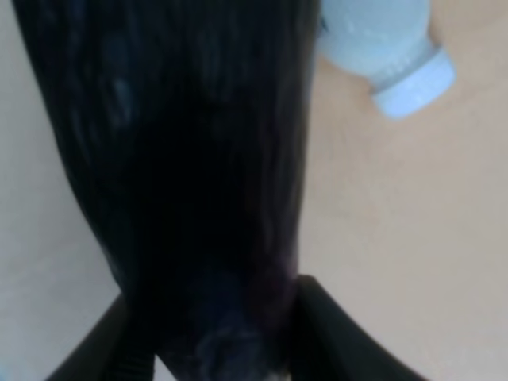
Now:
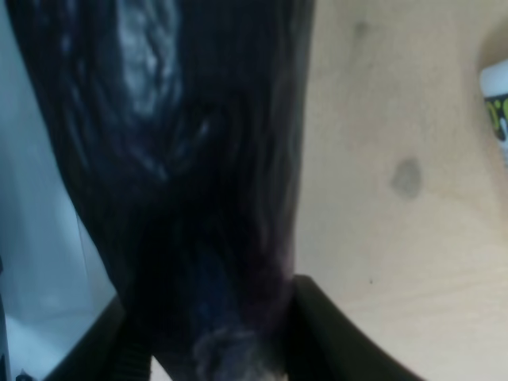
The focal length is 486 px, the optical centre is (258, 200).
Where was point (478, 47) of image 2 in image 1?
out of view
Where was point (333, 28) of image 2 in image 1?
out of view
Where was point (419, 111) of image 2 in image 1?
out of view
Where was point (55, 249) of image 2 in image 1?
out of view
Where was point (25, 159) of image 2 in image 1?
out of view
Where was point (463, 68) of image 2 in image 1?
out of view
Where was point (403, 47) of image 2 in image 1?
out of view
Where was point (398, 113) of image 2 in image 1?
out of view
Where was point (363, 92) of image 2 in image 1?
out of view
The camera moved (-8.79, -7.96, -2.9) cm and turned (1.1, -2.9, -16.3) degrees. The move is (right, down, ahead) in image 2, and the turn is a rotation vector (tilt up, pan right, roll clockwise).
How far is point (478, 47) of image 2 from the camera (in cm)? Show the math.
Same point in image 1: out of view, so can't triangulate
Estimated depth: about 27.9 cm
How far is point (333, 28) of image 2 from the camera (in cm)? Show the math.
Same point in image 1: out of view, so can't triangulate
Estimated depth: about 28.5 cm
